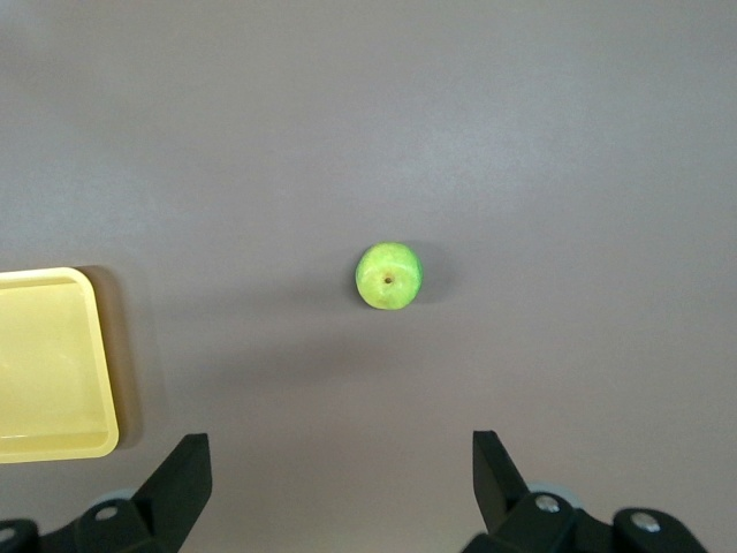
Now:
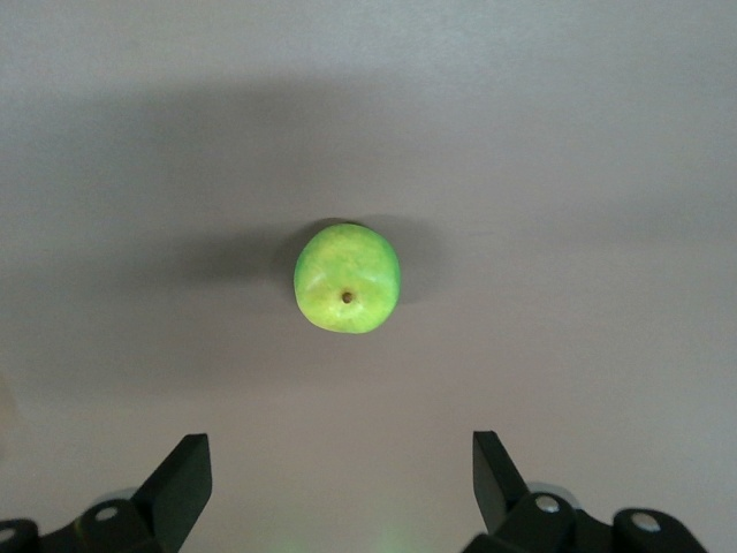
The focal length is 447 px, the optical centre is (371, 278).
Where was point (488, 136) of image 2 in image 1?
[471, 186]
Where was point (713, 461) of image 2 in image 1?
[703, 443]
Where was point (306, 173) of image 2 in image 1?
[362, 214]
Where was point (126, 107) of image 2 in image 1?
[261, 181]
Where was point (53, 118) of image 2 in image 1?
[222, 189]
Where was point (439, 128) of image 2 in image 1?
[441, 183]
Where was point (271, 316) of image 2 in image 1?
[338, 312]
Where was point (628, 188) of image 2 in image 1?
[568, 213]
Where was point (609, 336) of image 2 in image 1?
[582, 324]
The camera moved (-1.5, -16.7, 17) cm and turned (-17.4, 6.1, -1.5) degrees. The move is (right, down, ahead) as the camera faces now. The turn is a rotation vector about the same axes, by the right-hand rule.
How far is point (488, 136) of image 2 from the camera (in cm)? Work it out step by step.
Same point in image 1: (471, 186)
Lens distortion: small
With the camera's turn undone = (471, 186) rotated by (17.4, -6.1, 1.5) degrees = (435, 36)
Shift in y = 36 − 136 = -100 px
Pixels from centre = 36 − 278 = -242 px
Depth = (focal length × move down − pixels from centre × move ahead) ÷ shift = (447 × (-16.7) − (-242) × 17) ÷ (-100) = (-7464.9 − (-4114)) ÷ (-100) = -3350.9 ÷ (-100) = 33.5 cm
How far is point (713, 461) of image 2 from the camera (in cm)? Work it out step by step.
Same point in image 1: (703, 443)
Lens distortion: small
With the camera's turn undone = (703, 443) rotated by (17.4, -6.1, 1.5) degrees = (615, 301)
Shift in y = 301 − 461 = -160 px
Pixels from centre = 301 − 278 = 23 px
Depth = (focal length × move down − pixels from centre × move ahead) ÷ shift = (447 × (-16.7) − 23 × 17) ÷ (-160) = (-7464.9 − 391) ÷ (-160) = -7855.9 ÷ (-160) = 49.1 cm
